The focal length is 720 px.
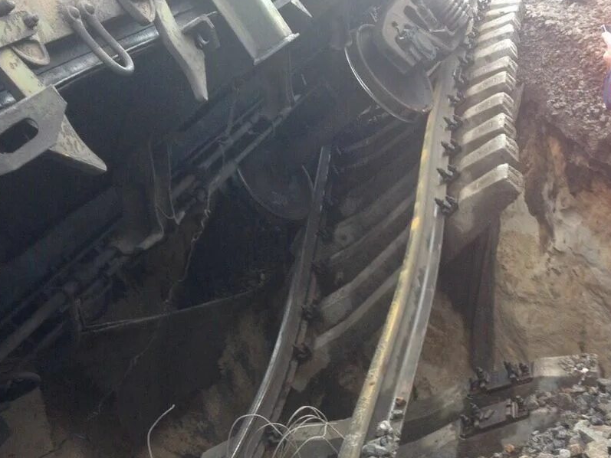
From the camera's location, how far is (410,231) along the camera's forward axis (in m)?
3.88

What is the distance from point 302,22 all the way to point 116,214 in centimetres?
154

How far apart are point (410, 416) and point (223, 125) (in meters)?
1.80

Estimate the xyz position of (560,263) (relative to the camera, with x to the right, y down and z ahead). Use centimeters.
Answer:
(188, 25, 521)

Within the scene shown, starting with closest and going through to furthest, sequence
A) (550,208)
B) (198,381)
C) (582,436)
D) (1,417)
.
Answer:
(582,436)
(1,417)
(198,381)
(550,208)

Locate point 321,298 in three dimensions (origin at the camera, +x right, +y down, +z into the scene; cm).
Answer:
(10, 42, 436)

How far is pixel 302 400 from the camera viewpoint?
12.7 feet

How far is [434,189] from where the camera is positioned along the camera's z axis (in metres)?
4.14

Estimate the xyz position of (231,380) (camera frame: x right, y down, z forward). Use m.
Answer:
(-0.44, 0.90, 4.37)

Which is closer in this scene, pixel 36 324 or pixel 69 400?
pixel 36 324

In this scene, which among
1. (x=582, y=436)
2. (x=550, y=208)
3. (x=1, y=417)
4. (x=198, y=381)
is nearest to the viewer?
(x=582, y=436)

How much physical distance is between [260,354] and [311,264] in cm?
66

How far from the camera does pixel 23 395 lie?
9.57ft

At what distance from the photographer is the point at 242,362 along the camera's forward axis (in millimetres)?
4473

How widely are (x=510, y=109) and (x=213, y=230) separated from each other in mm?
2067

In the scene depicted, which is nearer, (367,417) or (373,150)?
(367,417)

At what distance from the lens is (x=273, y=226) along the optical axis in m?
4.71

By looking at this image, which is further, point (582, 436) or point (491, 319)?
point (491, 319)

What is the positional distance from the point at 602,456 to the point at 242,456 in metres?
1.65

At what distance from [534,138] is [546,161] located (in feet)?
0.79

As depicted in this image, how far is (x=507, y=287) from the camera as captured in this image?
17.7 feet

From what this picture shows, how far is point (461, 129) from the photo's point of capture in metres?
4.67

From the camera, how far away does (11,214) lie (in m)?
2.58
